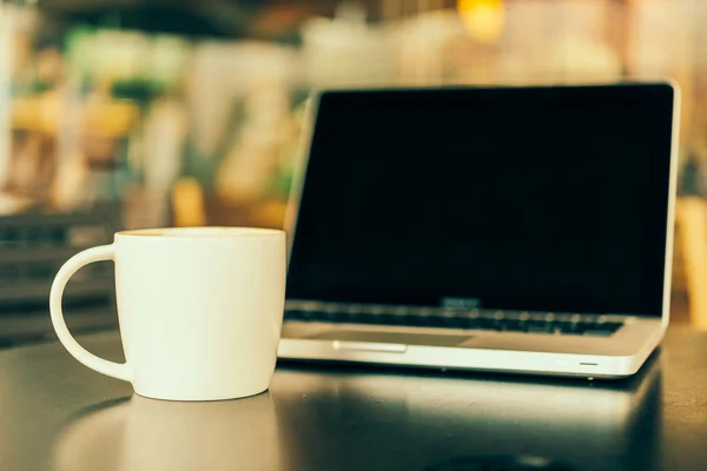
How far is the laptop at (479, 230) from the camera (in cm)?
83.6
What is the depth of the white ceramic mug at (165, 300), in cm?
51.3
